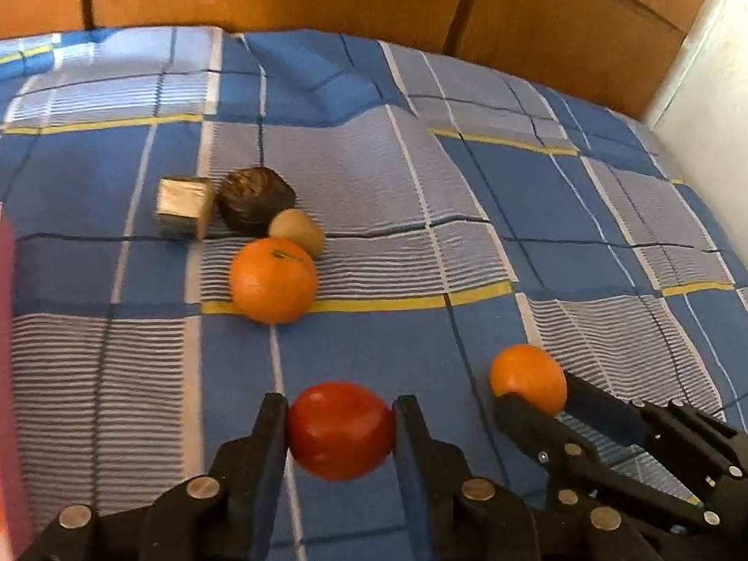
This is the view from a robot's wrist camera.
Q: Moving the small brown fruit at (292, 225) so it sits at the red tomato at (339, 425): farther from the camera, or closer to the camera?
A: Closer
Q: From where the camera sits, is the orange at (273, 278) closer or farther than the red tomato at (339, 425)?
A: Farther
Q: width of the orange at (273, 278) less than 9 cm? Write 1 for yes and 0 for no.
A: 1
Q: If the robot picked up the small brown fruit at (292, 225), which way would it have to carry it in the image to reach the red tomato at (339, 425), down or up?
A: Down
